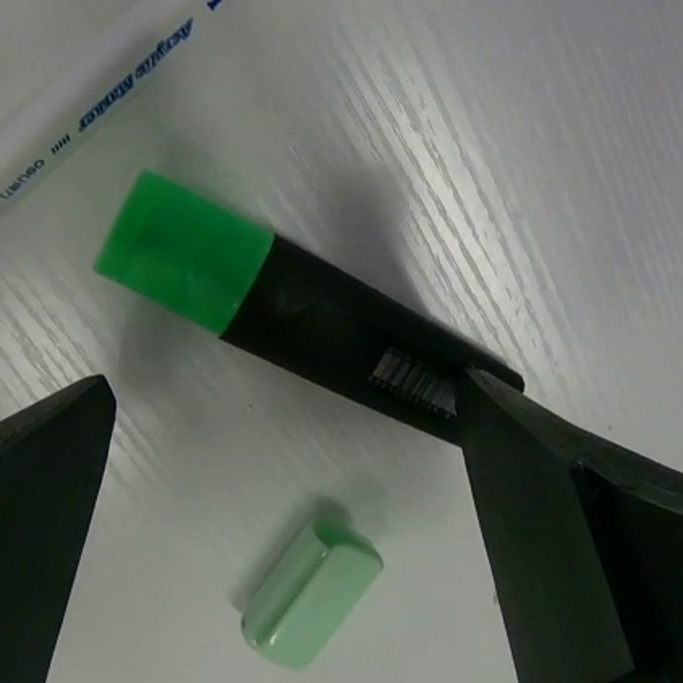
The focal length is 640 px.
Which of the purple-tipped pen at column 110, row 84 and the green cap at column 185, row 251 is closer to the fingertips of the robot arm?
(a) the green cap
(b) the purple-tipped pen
a
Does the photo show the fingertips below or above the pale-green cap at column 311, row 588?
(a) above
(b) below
a
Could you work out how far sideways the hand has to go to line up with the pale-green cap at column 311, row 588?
right: 0.7cm
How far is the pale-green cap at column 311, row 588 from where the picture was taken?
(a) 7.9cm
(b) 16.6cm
b
